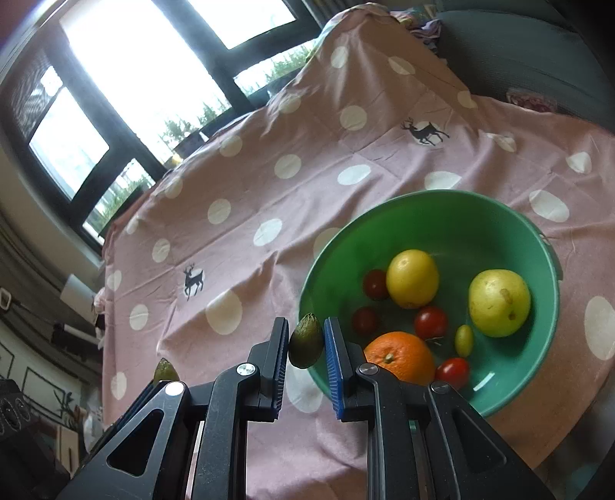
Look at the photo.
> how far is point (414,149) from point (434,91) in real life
171 mm
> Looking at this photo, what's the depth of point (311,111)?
516 mm
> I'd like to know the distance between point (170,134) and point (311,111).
990 mm
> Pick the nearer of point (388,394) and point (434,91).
point (388,394)
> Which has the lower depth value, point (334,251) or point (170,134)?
point (334,251)
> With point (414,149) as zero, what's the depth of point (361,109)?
68 mm
